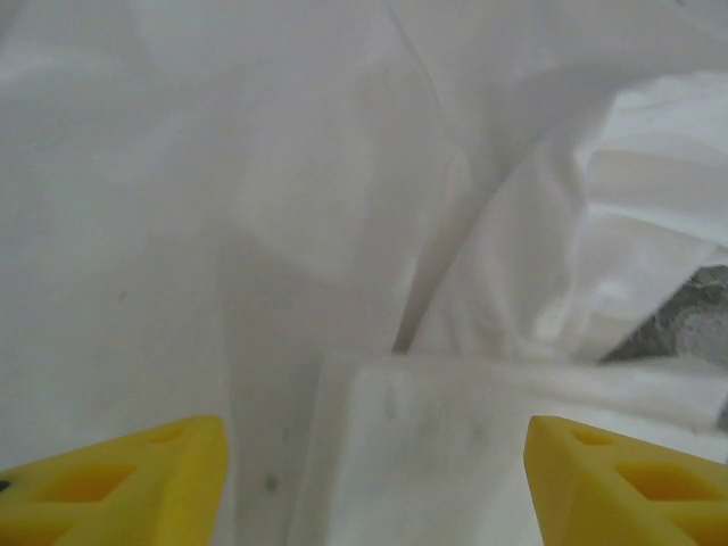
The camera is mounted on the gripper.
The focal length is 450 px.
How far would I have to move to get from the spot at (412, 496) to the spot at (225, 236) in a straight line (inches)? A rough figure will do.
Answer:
approximately 4 inches
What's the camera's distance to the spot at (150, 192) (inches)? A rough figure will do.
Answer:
approximately 6 inches
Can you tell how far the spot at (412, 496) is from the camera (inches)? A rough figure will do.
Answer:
approximately 5 inches
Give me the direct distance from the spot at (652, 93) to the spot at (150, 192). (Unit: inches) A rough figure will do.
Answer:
approximately 7 inches
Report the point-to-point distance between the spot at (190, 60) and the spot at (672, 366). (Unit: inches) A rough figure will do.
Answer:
approximately 8 inches
